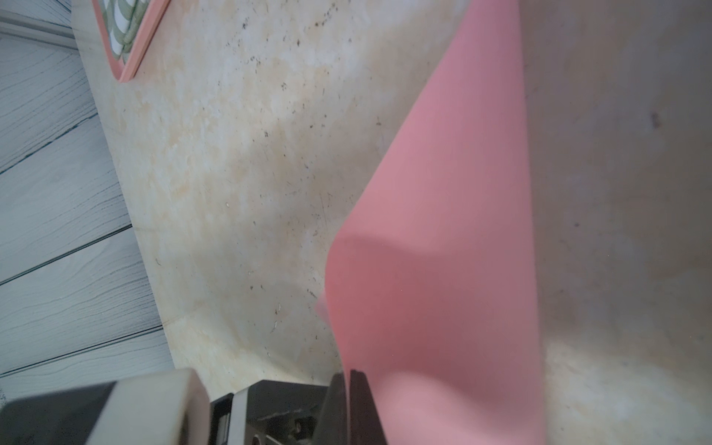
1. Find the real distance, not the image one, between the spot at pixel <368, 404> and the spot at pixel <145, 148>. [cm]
Approx. 44 cm.
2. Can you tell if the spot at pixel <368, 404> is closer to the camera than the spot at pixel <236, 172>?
Yes.
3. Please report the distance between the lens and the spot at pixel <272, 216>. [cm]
Approx. 19 cm.
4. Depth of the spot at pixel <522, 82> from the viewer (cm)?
Approx. 8 cm.
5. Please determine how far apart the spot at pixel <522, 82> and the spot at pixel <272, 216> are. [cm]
Approx. 17 cm.
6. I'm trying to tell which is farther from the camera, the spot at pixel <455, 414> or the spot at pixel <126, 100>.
The spot at pixel <126, 100>.
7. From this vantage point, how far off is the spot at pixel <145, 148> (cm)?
Approx. 35 cm.
